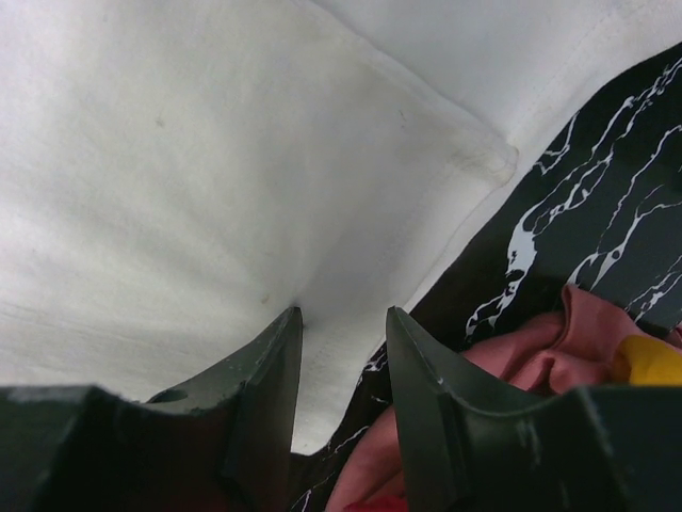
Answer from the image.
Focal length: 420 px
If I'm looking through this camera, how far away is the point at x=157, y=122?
10.5cm.

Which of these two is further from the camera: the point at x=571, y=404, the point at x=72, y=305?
The point at x=72, y=305.

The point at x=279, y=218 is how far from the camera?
13.0cm.

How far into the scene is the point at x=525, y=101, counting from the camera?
13.6cm.

